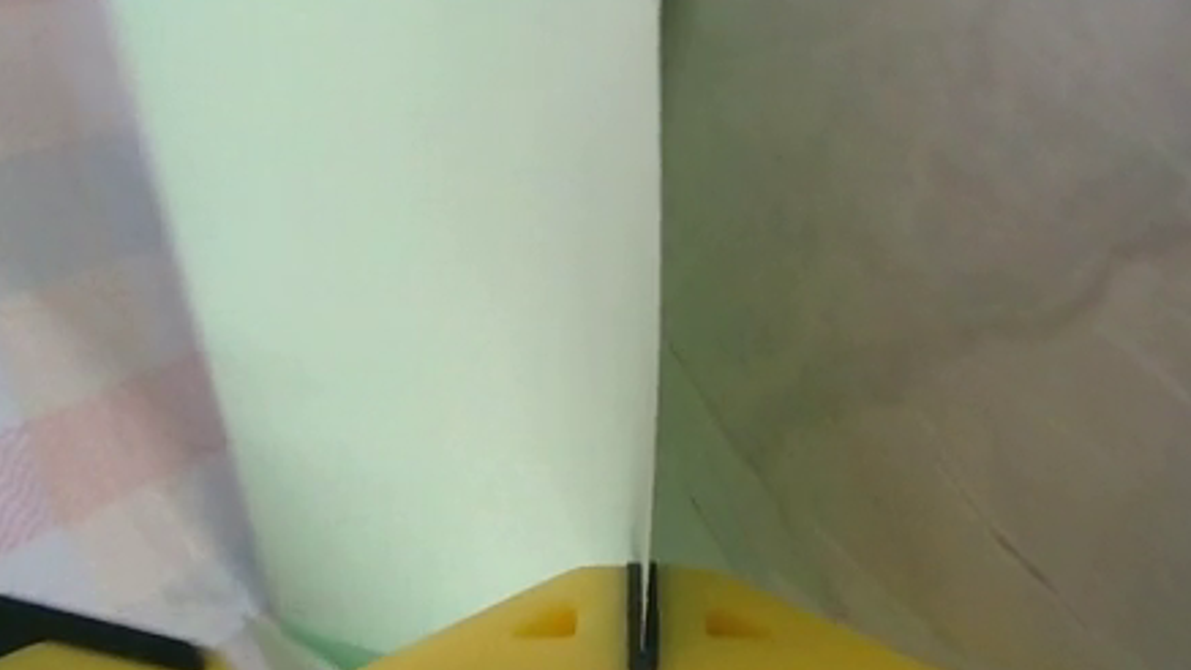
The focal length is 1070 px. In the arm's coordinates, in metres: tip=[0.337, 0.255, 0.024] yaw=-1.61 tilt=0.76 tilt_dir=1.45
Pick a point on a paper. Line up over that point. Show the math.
Paper: pixel (423, 249)
Spot straight below the gripper: (742, 549)
Offset right in the picture ≈ -0.036 m
Offset up in the picture ≈ 0.024 m
Picture right, in the arm's axes = (cos(yaw), sin(yaw)) = (cos(-1.61), sin(-1.61)) = (-0.039, -0.999)
Picture up, in the arm's axes = (-sin(yaw), cos(yaw)) = (0.999, -0.039)
Move = offset right × picture right + offset up × picture up = -0.036 × (-0.039, -0.999) + 0.024 × (0.999, -0.039) = (0.025, 0.035) m
Goal = tip + move = (0.337, 0.255) + (0.025, 0.035) = (0.362, 0.290) m
Distance to move = √(0.025² + 0.035²) = 0.043 m
Lined up already (within 0.02 m)? 0.043 ≥ 0.02, so no
